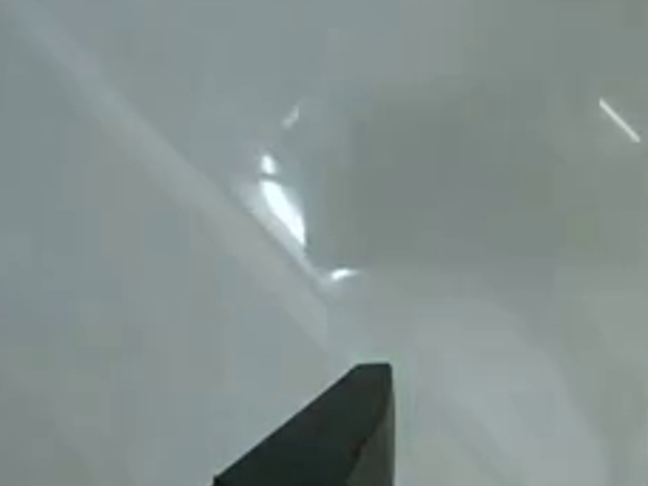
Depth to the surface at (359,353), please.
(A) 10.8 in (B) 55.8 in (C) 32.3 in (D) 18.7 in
A
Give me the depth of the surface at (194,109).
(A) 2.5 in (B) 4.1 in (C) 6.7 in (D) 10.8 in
D
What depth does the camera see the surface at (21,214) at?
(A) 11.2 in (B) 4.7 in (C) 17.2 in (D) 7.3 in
A
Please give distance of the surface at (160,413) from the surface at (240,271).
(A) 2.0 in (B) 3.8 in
A
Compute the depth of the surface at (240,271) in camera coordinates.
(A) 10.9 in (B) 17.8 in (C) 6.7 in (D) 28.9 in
A
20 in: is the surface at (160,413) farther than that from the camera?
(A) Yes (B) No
B
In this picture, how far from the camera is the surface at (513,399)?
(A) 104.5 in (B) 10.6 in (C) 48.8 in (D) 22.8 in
B
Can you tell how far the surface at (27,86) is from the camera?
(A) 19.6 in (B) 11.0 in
B
